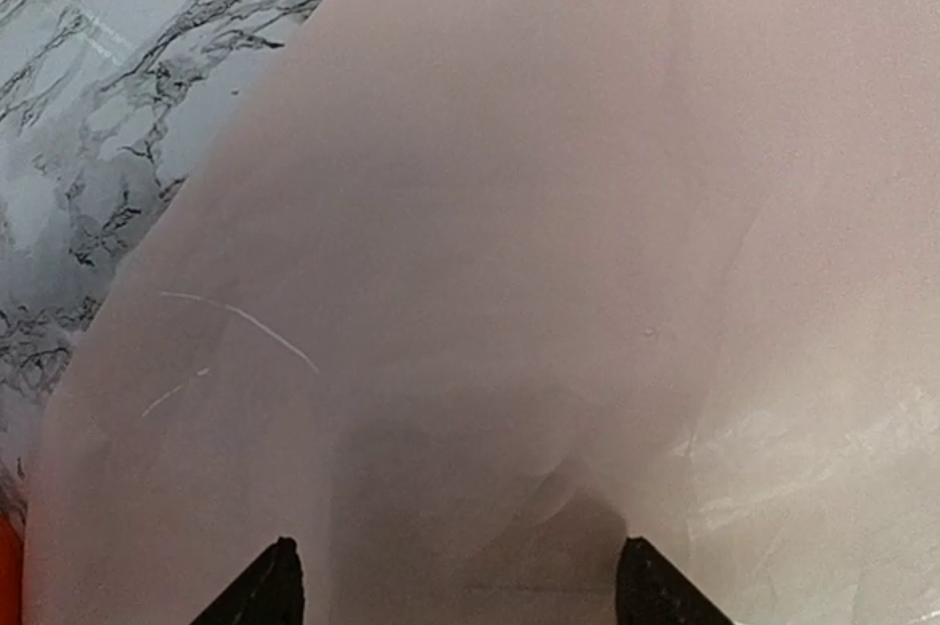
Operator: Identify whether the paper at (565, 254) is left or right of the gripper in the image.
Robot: right
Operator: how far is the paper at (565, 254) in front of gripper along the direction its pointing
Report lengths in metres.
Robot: about 0.042 metres
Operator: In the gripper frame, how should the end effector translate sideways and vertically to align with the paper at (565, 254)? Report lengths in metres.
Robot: 0.022 metres to the right and 0.047 metres up
